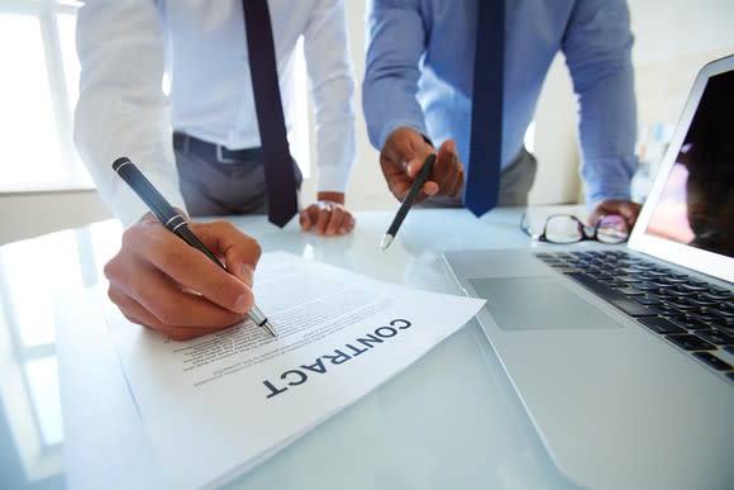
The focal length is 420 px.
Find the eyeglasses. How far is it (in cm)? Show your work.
Pixel: (578, 229)
Edges: (520, 227), (628, 231)
Size in the image = sqrt((628 - 520)^2 + (231 - 227)^2) = 108 px
Physical size: about 14.1 cm
Depth = focal length * physical size / size in the image = 420 * 14.1 / 108 = 54.8 cm
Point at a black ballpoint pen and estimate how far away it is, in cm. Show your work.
Pixel: (174, 222)
Edges: (118, 158), (275, 336)
Size in the image = sqrt((275 - 118)^2 + (336 - 158)^2) = 237 px
Physical size: about 15.0 cm
Depth = focal length * physical size / size in the image = 420 * 15.0 / 237 = 26.6 cm
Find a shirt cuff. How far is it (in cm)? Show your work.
Pixel: (400, 124)
Edges: (377, 137), (424, 124)
Size in the image = sqrt((424 - 377)^2 + (137 - 124)^2) = 49 px
Physical size: about 6.8 cm
Depth = focal length * physical size / size in the image = 420 * 6.8 / 49 = 58.3 cm
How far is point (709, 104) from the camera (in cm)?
35.1
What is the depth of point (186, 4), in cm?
54.4
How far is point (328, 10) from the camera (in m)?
0.65
